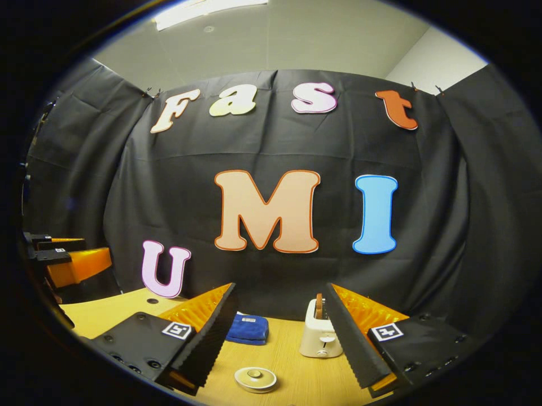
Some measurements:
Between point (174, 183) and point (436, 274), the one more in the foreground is point (436, 274).
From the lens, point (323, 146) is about 24.8 in away.
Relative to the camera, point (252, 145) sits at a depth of 26.3 in.
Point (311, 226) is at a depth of 23.9 in.
